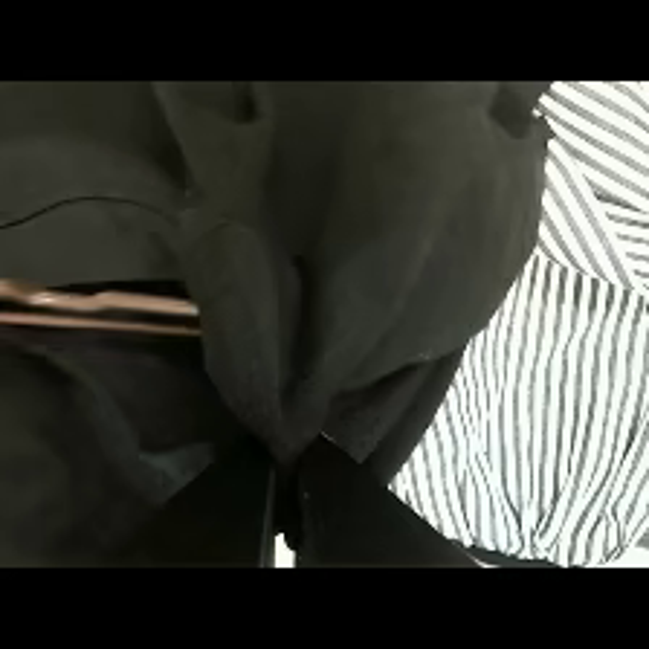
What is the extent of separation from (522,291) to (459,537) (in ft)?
0.53

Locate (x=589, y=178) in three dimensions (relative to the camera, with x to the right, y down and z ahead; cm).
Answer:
(16.6, -9.8, 36.0)

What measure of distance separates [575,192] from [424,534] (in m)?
0.28

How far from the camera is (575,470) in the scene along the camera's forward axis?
0.40 m

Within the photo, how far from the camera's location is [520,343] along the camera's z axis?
0.39 metres

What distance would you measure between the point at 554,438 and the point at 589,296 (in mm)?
87

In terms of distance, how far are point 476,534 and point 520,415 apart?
8.2 cm

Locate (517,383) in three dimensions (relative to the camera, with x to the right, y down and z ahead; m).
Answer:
(0.142, 0.014, 0.400)

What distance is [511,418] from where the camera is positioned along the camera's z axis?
0.41 meters

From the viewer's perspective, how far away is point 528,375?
15.63 inches

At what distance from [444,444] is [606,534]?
110 mm

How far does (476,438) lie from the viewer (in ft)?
1.35

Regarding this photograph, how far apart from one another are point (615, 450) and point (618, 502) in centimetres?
3.3

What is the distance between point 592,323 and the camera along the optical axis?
1.252 ft

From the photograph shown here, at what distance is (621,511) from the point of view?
40.1 cm

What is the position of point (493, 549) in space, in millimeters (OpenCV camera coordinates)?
(135, 120, 422)

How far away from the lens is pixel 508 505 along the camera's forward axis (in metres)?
0.41

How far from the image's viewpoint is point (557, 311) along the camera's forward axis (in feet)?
1.26
